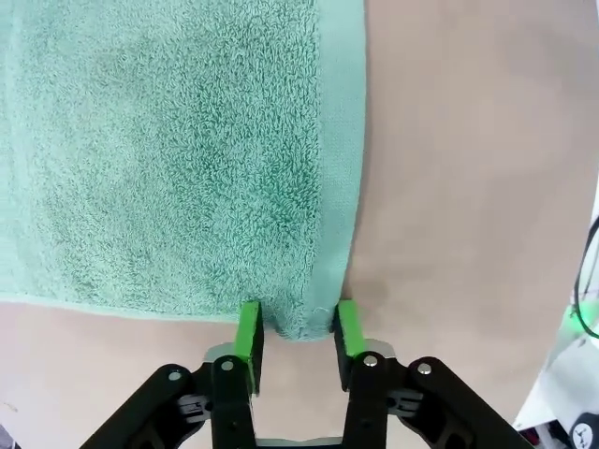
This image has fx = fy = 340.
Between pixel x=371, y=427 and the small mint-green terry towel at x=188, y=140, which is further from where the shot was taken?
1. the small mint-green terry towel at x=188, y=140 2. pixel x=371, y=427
1
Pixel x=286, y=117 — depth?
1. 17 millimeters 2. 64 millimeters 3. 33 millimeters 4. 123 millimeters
4
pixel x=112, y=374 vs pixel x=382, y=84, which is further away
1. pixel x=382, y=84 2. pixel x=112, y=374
2
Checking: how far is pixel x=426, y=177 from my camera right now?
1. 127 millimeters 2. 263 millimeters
1
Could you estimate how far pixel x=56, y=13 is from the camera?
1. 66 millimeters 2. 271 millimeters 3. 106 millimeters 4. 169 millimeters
3
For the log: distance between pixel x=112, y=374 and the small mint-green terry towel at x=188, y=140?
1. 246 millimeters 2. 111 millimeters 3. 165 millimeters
3
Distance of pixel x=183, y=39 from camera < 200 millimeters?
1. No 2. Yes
2
